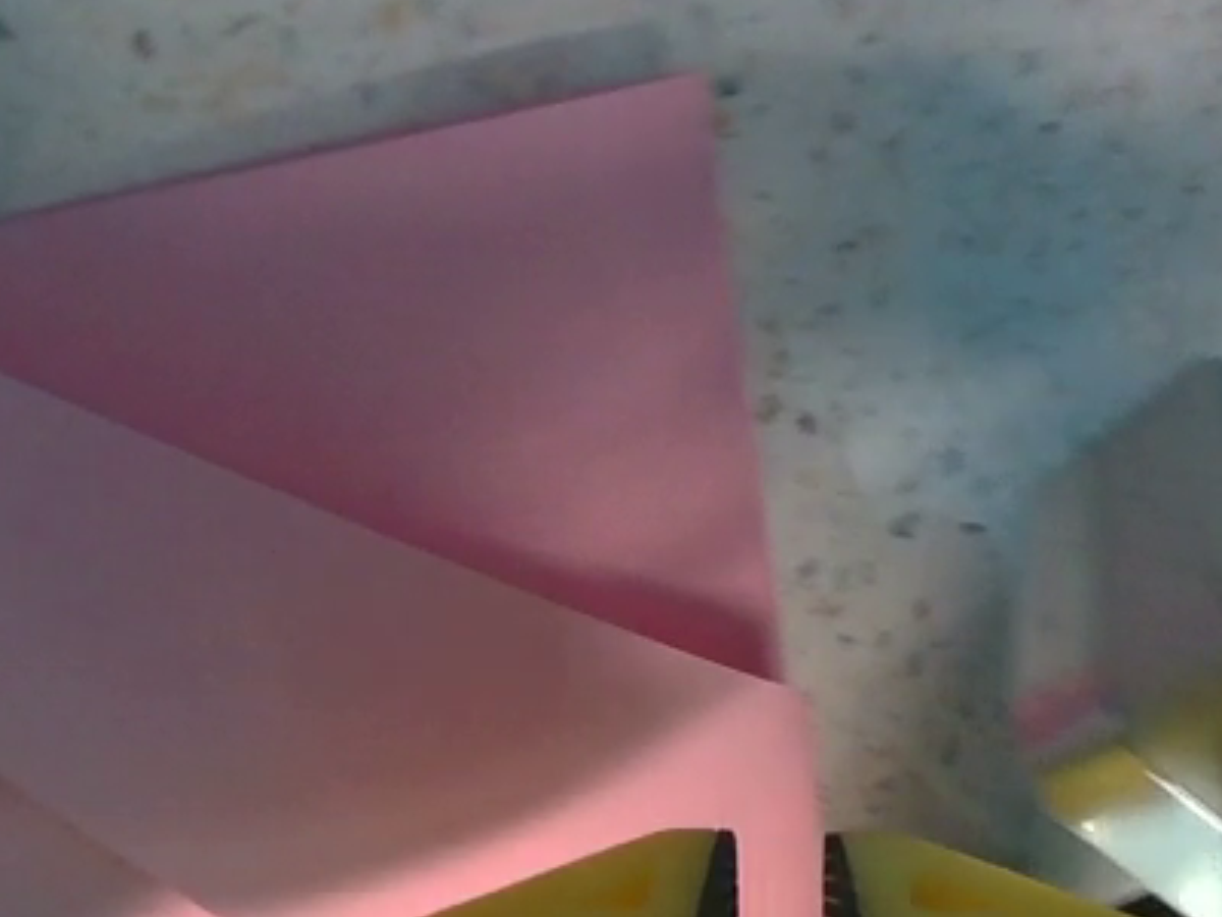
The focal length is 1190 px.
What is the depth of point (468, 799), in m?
0.110
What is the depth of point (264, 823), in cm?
9.8
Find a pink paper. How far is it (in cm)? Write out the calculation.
Pixel: (325, 729)
Opposite edges: (207, 905), (388, 538)
Apparent size = √((388 − 207)² + (905 − 538)²) = 409 px
Real size ≈ 3.3 cm
Distance from the camera = focal length × real size ÷ apparent size = 1190 × 3.3 ÷ 409 = 9.6 cm
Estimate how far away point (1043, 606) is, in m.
0.099
